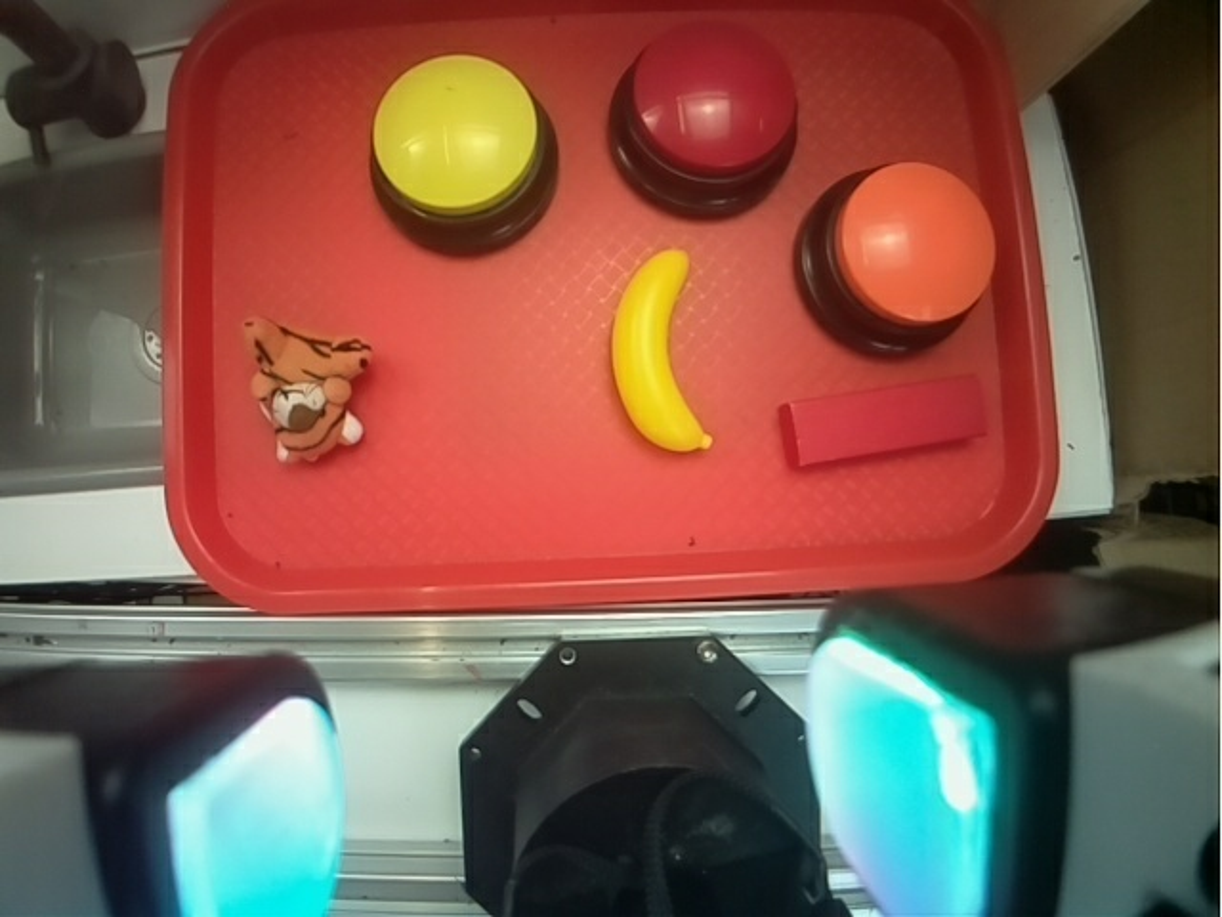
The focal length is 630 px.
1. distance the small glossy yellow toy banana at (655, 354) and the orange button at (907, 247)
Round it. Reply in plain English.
12 centimeters or so.
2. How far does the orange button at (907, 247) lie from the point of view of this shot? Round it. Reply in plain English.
27 centimeters.
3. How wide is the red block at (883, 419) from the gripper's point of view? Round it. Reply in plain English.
roughly 3 centimeters
